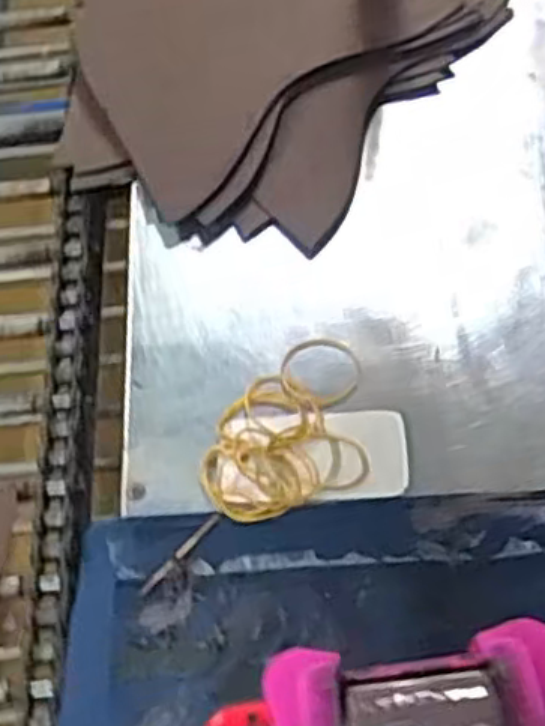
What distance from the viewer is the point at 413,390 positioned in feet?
1.778

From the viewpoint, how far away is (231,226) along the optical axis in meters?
0.613

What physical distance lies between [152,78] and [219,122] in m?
0.059

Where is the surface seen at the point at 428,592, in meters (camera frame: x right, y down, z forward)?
(0.079, 0.117, 0.477)

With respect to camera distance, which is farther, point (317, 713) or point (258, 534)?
point (258, 534)

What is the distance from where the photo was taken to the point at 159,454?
53.9 cm

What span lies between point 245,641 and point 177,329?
0.649ft

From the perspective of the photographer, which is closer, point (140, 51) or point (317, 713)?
point (317, 713)

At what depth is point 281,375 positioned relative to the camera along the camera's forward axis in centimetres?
55.1

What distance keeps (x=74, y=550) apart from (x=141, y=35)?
36.1 cm

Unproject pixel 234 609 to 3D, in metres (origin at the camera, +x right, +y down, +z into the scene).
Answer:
(-0.019, 0.126, 0.479)

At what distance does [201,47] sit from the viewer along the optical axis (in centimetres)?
67.5

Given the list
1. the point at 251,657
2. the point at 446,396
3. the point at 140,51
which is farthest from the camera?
the point at 140,51

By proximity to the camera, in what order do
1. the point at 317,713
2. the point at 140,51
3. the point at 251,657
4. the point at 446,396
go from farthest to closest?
the point at 140,51, the point at 446,396, the point at 251,657, the point at 317,713

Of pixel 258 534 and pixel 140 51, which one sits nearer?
pixel 258 534

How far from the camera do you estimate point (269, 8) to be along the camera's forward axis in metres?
0.689

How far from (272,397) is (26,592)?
0.571ft

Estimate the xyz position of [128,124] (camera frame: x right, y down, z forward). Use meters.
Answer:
(-0.094, -0.155, 0.642)

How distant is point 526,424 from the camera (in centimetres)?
52.7

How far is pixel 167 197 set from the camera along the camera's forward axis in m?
0.621

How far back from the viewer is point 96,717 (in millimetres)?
463

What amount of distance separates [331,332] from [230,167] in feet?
0.447
